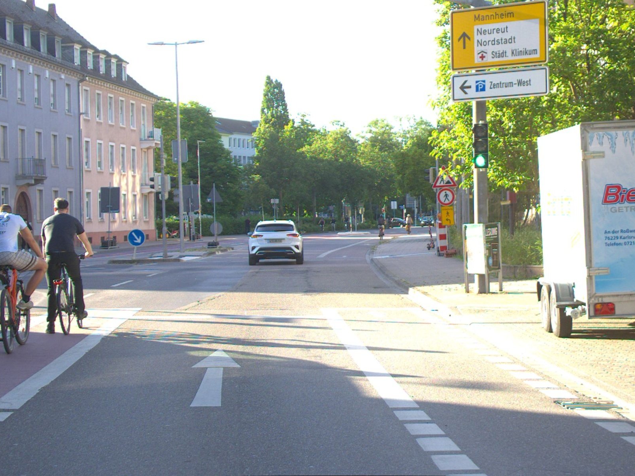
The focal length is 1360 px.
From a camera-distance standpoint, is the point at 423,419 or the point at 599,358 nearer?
the point at 423,419

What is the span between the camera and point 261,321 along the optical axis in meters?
20.9

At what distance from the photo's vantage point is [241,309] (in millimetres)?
23800

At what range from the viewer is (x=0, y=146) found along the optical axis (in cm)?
7325

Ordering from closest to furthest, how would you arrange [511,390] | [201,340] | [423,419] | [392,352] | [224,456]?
[224,456]
[423,419]
[511,390]
[392,352]
[201,340]

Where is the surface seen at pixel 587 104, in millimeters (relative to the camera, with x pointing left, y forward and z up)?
(-5751, 28895, 2834)

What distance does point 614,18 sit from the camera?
2760 cm

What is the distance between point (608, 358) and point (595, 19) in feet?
49.4

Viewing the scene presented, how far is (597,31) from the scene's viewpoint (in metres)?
26.7

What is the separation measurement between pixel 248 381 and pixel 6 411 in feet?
9.21

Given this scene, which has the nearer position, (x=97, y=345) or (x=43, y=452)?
(x=43, y=452)

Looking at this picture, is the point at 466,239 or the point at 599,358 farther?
the point at 466,239

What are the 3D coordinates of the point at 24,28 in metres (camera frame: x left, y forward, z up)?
(16.95, 79.01, 12.05)

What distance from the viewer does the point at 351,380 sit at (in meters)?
13.3

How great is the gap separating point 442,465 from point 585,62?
19.4m

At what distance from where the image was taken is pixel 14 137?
7558 cm

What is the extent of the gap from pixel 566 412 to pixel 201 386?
3480 millimetres

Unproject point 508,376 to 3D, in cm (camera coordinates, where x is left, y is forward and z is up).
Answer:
(-193, 1372, -139)

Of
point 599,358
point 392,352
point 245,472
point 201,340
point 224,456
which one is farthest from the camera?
point 201,340

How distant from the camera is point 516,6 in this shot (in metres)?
27.2

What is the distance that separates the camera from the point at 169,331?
19185mm

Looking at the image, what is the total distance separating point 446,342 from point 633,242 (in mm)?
2951

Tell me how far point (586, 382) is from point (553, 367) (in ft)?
4.27
